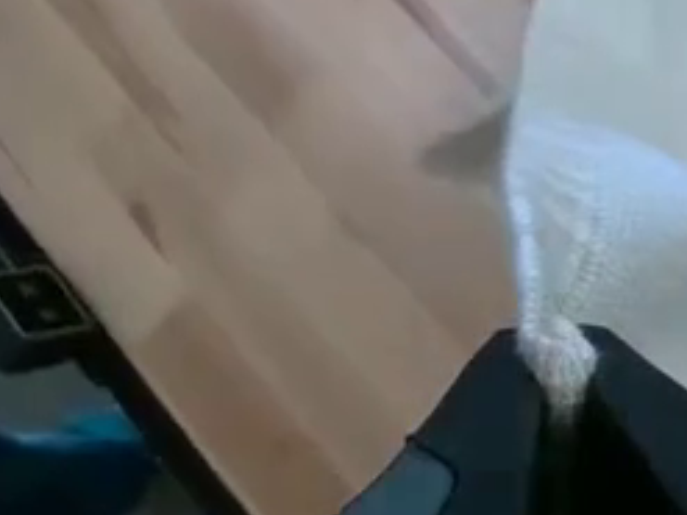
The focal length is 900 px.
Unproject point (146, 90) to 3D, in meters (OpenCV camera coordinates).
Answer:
(-0.101, -0.088, 0.487)

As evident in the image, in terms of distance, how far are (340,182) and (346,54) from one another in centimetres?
6.2

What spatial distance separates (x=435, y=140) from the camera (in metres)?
0.42

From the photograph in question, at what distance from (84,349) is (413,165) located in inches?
7.97

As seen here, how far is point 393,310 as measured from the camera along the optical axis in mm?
428

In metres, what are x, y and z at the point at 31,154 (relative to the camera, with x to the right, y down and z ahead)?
(-0.169, -0.057, 0.520)

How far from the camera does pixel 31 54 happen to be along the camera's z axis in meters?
0.52

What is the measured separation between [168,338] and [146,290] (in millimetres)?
28

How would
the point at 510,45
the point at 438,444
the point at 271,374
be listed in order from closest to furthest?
the point at 438,444
the point at 510,45
the point at 271,374

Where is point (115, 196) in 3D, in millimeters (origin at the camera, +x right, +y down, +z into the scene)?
(-118, -33, 496)

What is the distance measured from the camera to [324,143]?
1.449ft

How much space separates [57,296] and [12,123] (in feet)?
0.34

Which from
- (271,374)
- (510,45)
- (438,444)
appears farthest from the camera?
(271,374)

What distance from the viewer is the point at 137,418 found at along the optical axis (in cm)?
49.2

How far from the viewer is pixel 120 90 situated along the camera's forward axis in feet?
1.62

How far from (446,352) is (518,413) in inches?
13.44

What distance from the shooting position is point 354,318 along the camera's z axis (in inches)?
17.19

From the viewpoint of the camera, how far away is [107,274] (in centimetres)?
49.9

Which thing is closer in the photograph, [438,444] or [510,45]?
[438,444]

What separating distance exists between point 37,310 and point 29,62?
0.467 feet

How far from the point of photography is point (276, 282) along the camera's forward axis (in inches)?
17.89

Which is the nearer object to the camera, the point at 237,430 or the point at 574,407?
the point at 574,407
